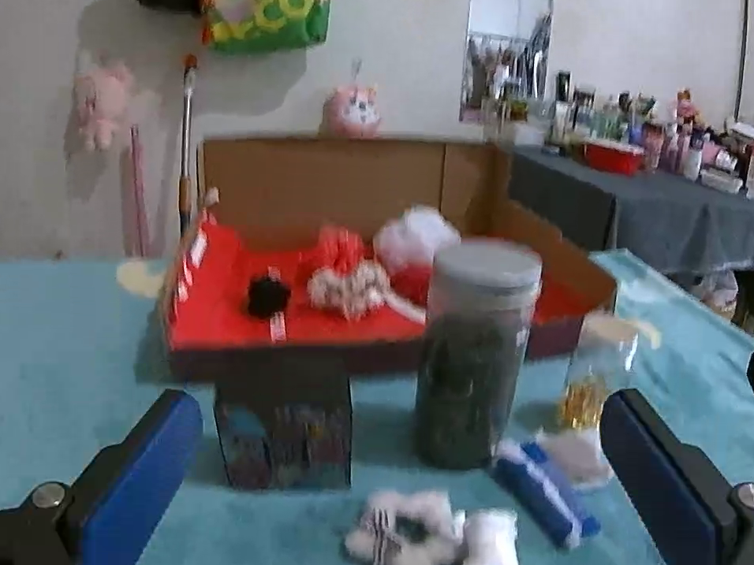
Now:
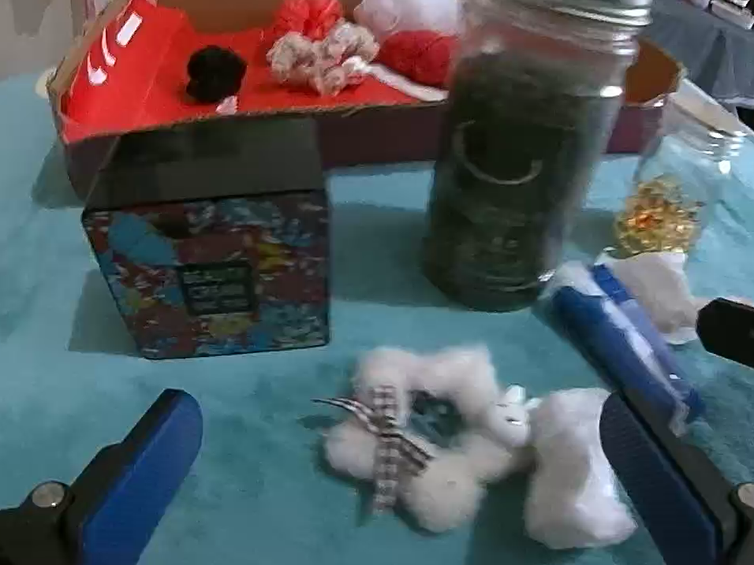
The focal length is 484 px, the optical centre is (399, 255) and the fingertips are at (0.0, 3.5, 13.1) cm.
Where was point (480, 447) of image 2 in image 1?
[436, 546]
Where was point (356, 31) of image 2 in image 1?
[373, 269]
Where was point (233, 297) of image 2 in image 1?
[294, 457]
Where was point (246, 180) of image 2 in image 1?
[308, 398]
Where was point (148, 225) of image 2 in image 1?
[252, 417]
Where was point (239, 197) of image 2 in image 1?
[303, 403]
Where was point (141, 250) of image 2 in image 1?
[244, 428]
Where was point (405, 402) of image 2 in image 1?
[392, 520]
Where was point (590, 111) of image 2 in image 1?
[507, 349]
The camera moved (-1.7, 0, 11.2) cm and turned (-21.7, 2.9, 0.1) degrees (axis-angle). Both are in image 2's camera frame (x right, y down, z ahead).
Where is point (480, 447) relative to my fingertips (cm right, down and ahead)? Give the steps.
Same point in image 1: (436, 546)
Lens distortion: too large to triangulate
Estimated depth ≈ 12.5 cm
Right of the camera ≈ 2.2 cm
Down from the camera ≈ 5.3 cm
From the fingertips = (right, down, depth) − fingertips = (2.2, 5.3, 12.5) − (0.0, 3.5, 13.1) = (2.2, 1.8, -0.6) cm
Between the fingers? maybe
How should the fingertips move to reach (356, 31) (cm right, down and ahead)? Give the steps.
Same point in image 1: (373, 269)
Lens distortion: too large to triangulate
Estimated depth ≈ 29.5 cm
Right of the camera ≈ -2.8 cm
Down from the camera ≈ -14.8 cm
From the fingertips = (right, down, depth) − fingertips = (-2.8, -14.8, 29.5) − (0.0, 3.5, 13.1) = (-2.8, -18.3, 16.4) cm
Between the fingers? no
